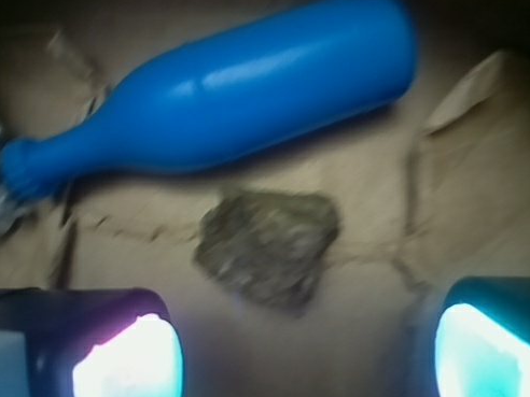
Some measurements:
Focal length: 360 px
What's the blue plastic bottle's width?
about 3.2 cm
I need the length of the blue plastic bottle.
about 11.9 cm
